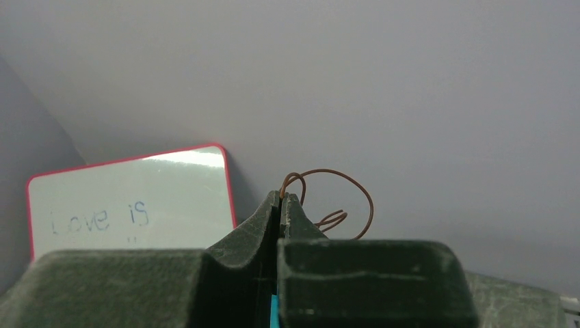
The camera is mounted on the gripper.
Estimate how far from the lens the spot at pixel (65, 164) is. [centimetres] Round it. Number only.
75
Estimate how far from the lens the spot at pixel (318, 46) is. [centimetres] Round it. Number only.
39
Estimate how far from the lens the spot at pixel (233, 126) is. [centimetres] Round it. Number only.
54
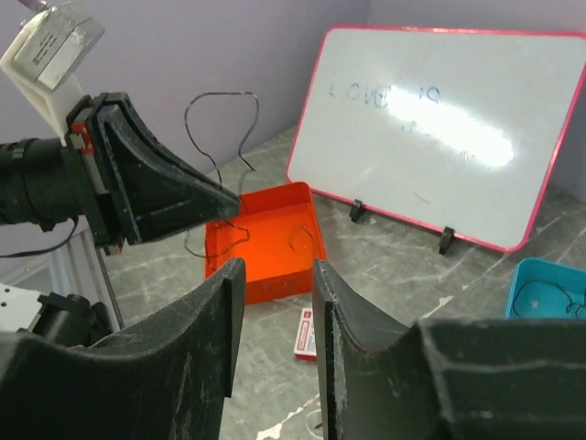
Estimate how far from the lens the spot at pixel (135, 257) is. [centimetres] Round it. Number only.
73
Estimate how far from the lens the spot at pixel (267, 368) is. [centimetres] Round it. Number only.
55
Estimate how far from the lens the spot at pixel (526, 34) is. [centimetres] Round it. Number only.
54
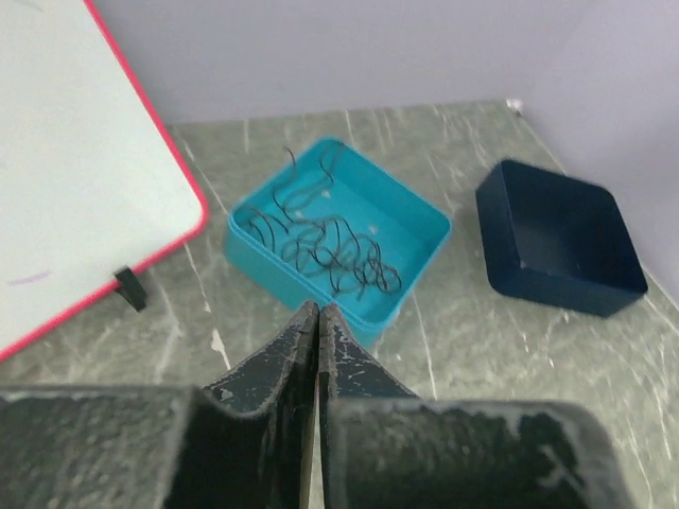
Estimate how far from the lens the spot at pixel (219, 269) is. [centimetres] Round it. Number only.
46
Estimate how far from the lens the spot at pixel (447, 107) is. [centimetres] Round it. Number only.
75
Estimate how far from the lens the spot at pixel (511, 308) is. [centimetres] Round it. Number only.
55
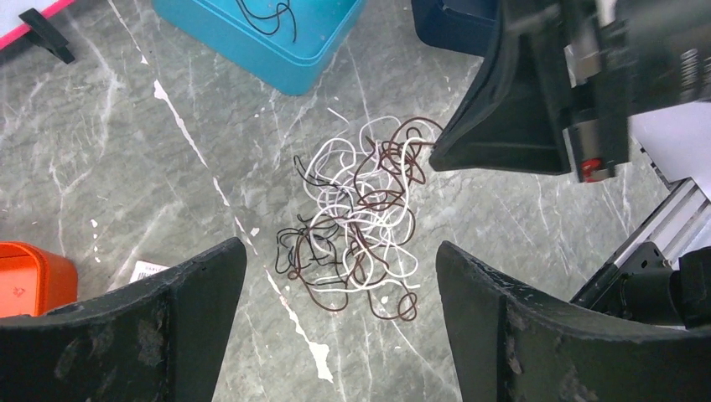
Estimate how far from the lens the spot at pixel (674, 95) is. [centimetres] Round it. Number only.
14
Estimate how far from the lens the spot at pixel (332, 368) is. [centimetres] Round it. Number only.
32
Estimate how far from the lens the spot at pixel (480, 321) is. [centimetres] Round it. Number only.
10
